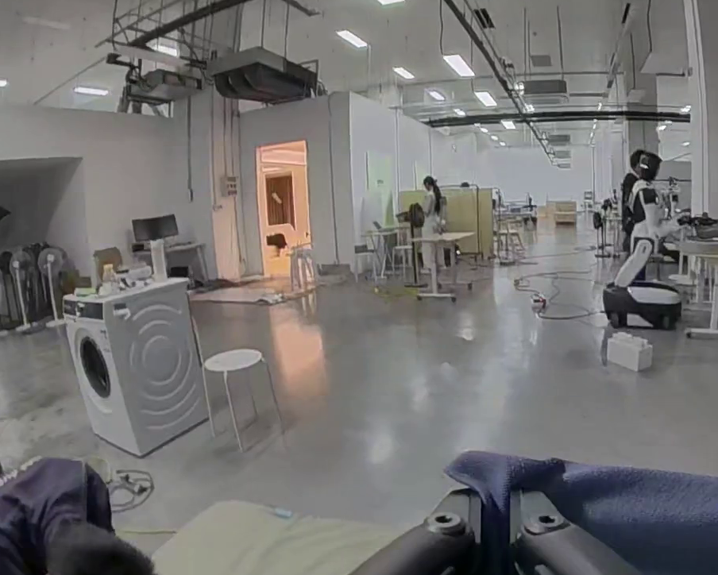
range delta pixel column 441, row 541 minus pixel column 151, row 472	-2.00 metres
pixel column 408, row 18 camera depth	6.28 metres
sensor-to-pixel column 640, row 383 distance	2.39 metres
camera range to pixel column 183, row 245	7.31 metres
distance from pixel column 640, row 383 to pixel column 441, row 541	2.93 metres
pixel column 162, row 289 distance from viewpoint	2.39 metres
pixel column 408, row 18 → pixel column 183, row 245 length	5.02 metres
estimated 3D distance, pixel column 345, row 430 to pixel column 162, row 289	1.25 metres
